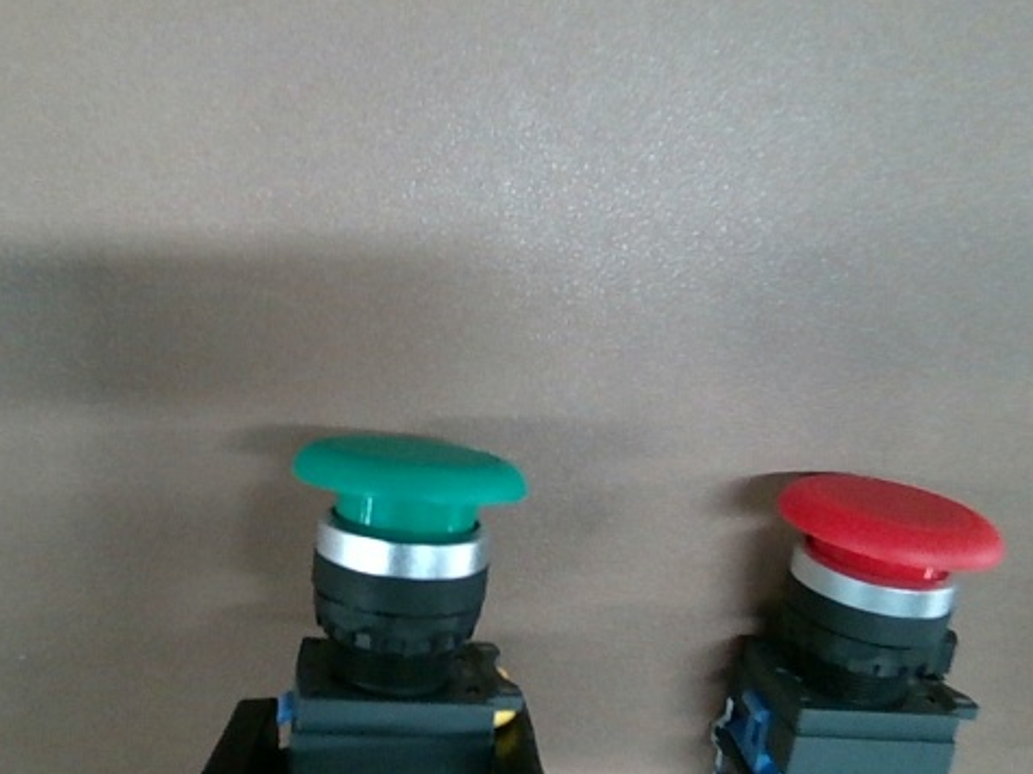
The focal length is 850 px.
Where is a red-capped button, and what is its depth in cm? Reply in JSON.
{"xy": [881, 531], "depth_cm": 14.8}
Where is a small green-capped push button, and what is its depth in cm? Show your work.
Location: (409, 488)
Edge pixels: (322, 488), (525, 488)
Apparent span = 525 − 322 = 203 px
True span ≈ 3.2 cm
Distance from the camera = focal length × true span ÷ apparent span = 850 × 3.2 ÷ 203 = 13.4 cm
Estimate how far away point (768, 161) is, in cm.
15.9
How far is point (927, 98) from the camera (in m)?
0.16
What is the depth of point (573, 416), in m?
0.17
